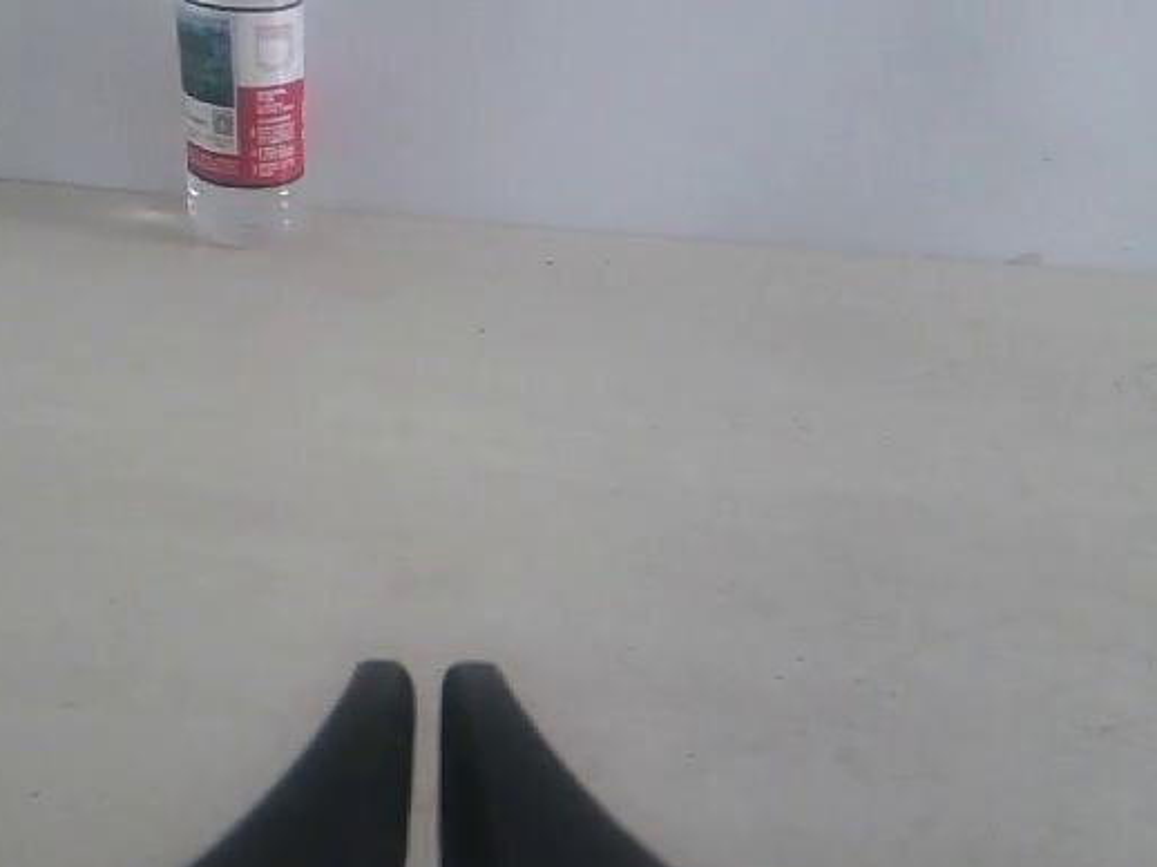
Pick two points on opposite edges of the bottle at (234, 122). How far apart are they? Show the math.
Physical size ≈ 6.1 cm
Endpoints: (186, 122), (302, 122)
Size in the image = 302 - 186 = 116 px
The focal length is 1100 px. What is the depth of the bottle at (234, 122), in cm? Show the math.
Depth = focal length × physical size / size in the image = 1100 × 6.1 / 116 = 57.8 cm
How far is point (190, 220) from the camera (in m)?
0.640
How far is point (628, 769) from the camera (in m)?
0.336
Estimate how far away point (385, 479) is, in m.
0.452
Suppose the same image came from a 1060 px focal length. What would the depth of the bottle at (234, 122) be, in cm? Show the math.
Depth = focal length × physical size / size in the image = 1060 × 6.1 / 116 = 55.7 cm
